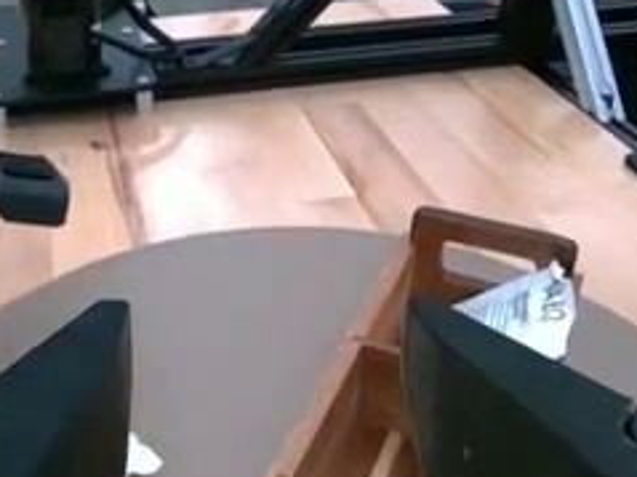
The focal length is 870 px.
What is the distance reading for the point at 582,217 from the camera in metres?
0.53

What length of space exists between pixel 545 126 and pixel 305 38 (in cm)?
20.0

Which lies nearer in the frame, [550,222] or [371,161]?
[550,222]

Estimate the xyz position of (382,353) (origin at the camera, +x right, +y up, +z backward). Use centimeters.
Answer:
(2.3, -4.4, -34.3)

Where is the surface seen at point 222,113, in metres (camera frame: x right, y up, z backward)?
(-0.072, 0.092, -0.628)

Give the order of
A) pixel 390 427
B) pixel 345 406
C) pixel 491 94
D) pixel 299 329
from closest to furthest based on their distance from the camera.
pixel 345 406 < pixel 390 427 < pixel 299 329 < pixel 491 94

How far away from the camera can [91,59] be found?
2.043ft

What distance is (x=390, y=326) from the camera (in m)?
0.37

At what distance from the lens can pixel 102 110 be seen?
24.37 inches

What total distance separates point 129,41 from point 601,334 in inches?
16.33

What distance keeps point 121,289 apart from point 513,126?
0.32m

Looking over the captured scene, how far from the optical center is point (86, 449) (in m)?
0.08

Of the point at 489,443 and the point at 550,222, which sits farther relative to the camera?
the point at 550,222

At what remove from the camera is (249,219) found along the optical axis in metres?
0.51

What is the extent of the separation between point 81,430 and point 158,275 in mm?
381

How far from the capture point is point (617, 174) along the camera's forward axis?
0.57 meters

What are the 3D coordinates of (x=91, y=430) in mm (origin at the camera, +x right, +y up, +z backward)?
(-22, -18, -81)

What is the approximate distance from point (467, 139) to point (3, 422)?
556 mm

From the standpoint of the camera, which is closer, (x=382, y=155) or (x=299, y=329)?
(x=299, y=329)

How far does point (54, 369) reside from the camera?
0.270ft

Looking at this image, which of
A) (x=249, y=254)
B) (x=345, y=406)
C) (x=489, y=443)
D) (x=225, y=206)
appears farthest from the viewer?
(x=225, y=206)

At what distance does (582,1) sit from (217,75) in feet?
0.90

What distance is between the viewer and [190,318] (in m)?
0.42
